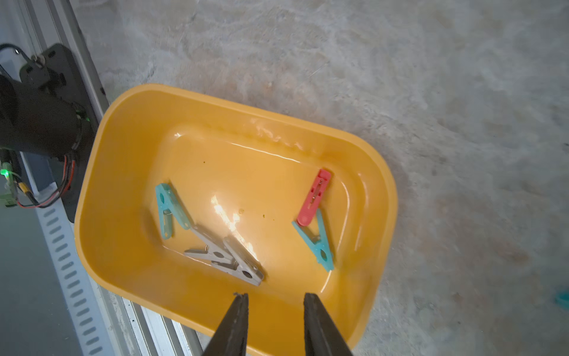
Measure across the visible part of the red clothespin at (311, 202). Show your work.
True size ≈ 5.8 cm
Edges: (301, 225), (326, 170)
Size in pixels = √((326 − 301)² + (225 − 170)²) = 60 px
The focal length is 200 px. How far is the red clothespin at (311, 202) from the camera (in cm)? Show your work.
Distance = focal length × true size ÷ size in pixels = 200 × 5.8 ÷ 60 = 19.3 cm
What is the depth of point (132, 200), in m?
0.213
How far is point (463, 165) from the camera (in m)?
0.195
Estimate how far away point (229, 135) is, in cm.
21.8
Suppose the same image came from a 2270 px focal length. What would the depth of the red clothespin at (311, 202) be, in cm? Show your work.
Distance = focal length × true size ÷ size in pixels = 2270 × 5.8 ÷ 60 = 219.4 cm
